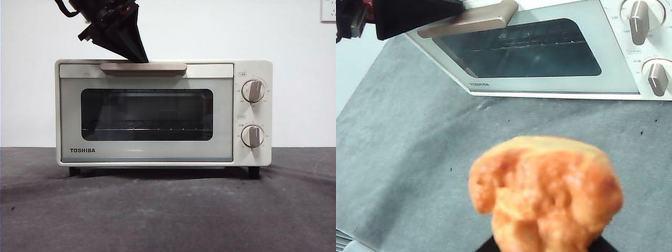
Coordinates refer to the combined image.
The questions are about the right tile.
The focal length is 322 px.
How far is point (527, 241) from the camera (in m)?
0.086
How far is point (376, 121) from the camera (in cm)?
71.6
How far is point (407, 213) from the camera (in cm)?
52.6
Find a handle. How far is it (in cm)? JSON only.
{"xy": [471, 19], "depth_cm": 32.8}
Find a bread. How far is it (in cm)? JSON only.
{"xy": [546, 205], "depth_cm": 8.7}
